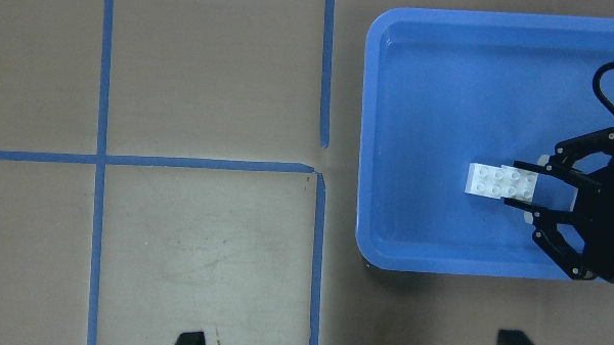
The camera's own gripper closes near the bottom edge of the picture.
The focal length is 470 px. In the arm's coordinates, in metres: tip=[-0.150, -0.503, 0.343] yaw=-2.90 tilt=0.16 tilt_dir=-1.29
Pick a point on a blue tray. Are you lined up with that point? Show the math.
Blue tray: pixel (488, 87)
Going straight down, the gripper lands at: (333, 233)
Offset right in the image ~ 0.168 m
Offset up in the image ~ 0.154 m
Image right, in the arm's axes = (cos(yaw), sin(yaw)) = (cos(-2.90), sin(-2.90)) = (-0.971, -0.239)
Image up, in the arm's axes = (-sin(yaw), cos(yaw)) = (0.239, -0.971)
Move = offset right * image right + offset up * image up = 0.168 * (-0.971, -0.239) + 0.154 * (0.239, -0.971) = (-0.126, -0.190) m
New position = tip + move = (-0.150, -0.503) + (-0.126, -0.190) = (-0.276, -0.693) m
Length of the move = sqrt((-0.126)**2 + (-0.190)**2) = 0.228 m
Lined up (within 0.02 m)? 0.228 >= 0.02, so no
